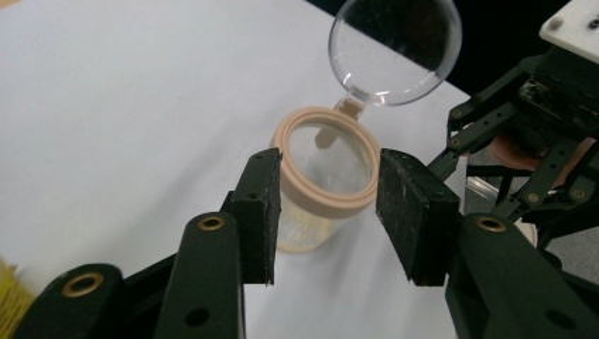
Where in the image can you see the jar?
(321, 184)

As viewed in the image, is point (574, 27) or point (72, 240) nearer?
point (574, 27)

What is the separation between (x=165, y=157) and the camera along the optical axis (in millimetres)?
261

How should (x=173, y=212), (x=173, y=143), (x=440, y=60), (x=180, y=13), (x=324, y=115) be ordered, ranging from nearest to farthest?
(x=440, y=60), (x=324, y=115), (x=173, y=212), (x=173, y=143), (x=180, y=13)

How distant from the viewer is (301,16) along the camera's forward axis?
1.450ft

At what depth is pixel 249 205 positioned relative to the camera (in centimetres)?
7.5

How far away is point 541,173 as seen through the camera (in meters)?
0.19

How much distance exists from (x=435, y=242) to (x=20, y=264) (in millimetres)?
242

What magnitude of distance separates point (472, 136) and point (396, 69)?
7.1 cm

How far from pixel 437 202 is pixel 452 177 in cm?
33.7

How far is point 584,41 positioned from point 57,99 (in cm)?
35.9

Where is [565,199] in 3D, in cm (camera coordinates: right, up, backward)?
(16.3, -1.8, -18.6)

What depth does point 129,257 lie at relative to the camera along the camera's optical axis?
0.21 m

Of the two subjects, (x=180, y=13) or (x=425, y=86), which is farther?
(x=180, y=13)

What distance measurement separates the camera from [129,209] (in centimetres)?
22.9

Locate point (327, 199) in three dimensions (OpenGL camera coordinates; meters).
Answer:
(0.016, -0.018, -0.181)

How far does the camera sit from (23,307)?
0.18m

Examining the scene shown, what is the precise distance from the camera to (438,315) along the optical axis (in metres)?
0.27
